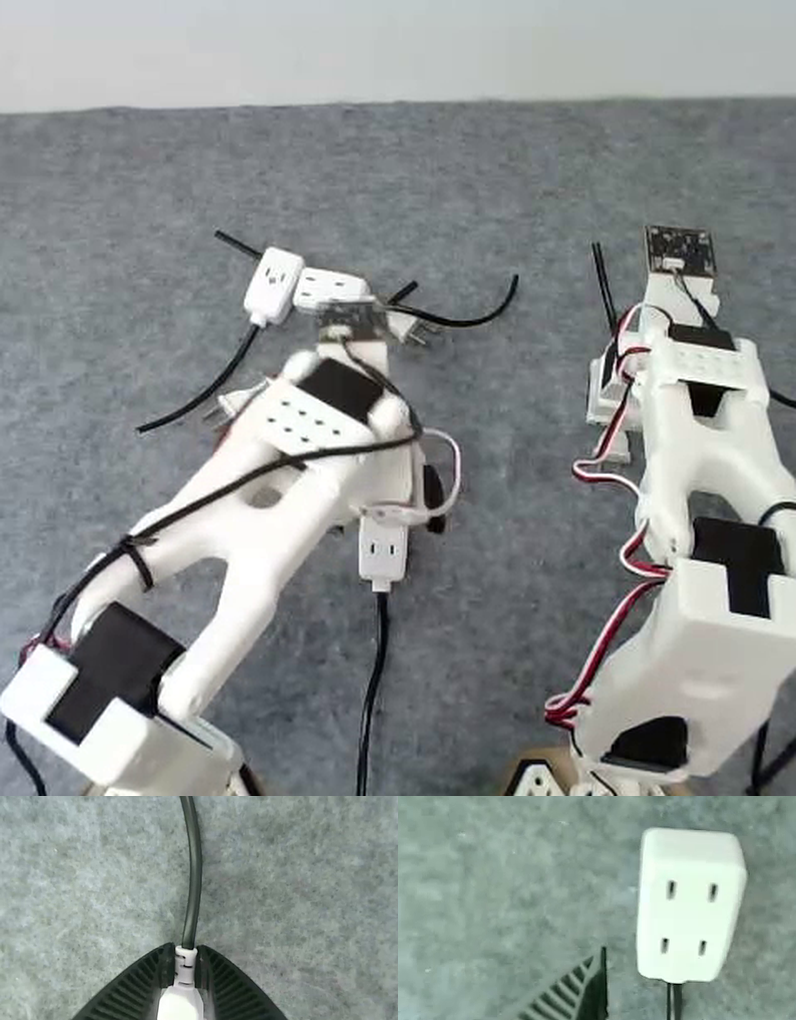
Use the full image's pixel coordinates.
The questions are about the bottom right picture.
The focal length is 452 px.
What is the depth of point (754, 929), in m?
0.165
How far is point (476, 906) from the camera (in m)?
0.157
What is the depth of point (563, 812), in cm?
14.5
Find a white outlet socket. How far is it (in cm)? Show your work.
Position in the image: (689, 905)
Endpoints: (686, 981), (695, 830)
Apparent size = √((695 - 686)² + (981 - 830)²) = 151 px
Real size ≈ 4.9 cm
Distance from the camera = focal length · real size / apparent size = 452 · 4.9 / 151 = 14.7 cm
